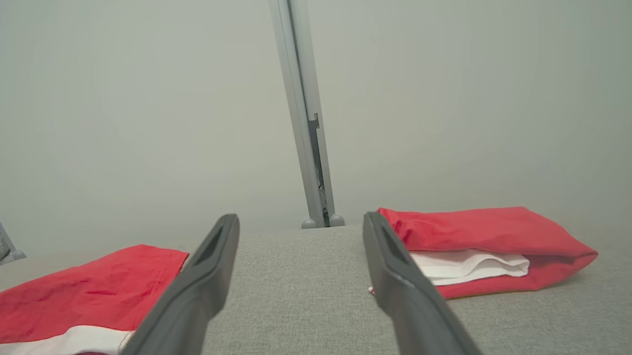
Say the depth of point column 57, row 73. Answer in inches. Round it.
around 28 inches
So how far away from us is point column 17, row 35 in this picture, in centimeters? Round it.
around 70 centimeters
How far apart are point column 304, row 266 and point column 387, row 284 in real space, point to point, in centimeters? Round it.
around 30 centimeters
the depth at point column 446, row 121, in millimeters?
around 709 millimeters
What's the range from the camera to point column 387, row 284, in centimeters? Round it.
around 8 centimeters
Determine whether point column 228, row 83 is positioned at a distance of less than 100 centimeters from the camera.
yes
